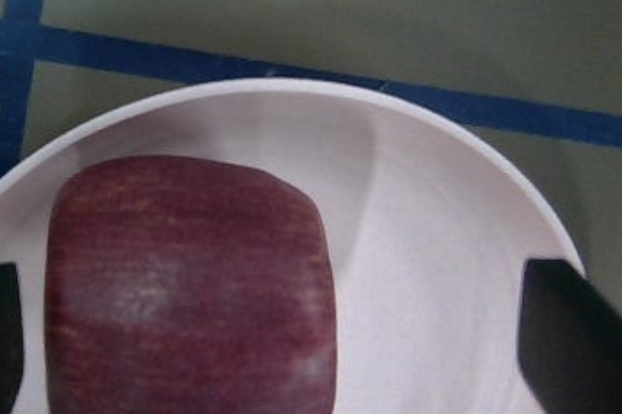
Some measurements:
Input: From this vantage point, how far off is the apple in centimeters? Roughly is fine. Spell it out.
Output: Sixteen centimetres.
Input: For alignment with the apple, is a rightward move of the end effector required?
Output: Nope.
